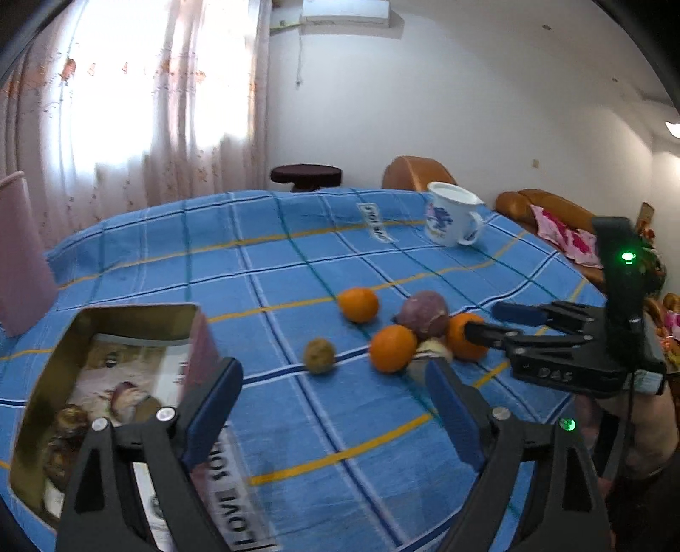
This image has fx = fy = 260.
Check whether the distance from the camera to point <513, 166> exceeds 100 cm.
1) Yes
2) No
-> 1
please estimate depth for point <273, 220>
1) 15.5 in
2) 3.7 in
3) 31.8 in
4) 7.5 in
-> 1
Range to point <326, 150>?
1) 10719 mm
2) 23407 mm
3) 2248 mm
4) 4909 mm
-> 3
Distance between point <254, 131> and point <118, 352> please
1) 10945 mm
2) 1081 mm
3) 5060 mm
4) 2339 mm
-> 4
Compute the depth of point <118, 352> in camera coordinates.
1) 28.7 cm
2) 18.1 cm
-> 2
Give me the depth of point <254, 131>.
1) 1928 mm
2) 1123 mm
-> 1
